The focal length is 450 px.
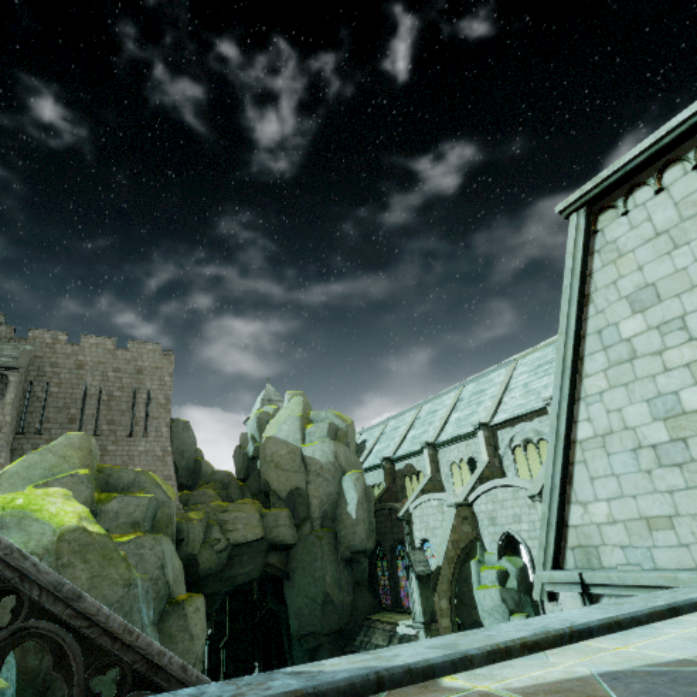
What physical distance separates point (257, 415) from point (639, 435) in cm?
4211

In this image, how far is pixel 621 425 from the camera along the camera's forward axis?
738 cm

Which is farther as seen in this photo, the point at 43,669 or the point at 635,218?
the point at 43,669

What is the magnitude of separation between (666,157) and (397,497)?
3654 centimetres

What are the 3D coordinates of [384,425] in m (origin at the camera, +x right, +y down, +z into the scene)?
(3.84, 8.60, 50.17)

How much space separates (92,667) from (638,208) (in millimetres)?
9299

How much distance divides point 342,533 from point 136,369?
19260mm

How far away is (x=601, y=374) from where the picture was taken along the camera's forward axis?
7.76m

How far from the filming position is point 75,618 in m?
3.86

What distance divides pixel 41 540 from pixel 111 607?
7.90 ft

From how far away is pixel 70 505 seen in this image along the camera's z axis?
41.4 feet

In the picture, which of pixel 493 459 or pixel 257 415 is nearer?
pixel 493 459

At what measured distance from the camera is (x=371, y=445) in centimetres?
4819

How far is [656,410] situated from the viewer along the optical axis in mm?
6971

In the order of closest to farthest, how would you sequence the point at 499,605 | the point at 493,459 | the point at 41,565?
1. the point at 41,565
2. the point at 499,605
3. the point at 493,459

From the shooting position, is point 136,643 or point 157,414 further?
point 157,414

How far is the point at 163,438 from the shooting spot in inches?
1261

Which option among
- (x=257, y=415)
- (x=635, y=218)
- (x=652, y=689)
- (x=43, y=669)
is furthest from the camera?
(x=257, y=415)

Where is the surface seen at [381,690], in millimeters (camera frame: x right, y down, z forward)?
(167, 1789, 2373)

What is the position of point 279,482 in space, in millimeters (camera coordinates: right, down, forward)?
(-5338, 10298, 34415)

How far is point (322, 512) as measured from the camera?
3292 cm

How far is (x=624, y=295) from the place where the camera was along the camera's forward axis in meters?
7.59

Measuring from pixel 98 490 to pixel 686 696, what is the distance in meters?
22.6
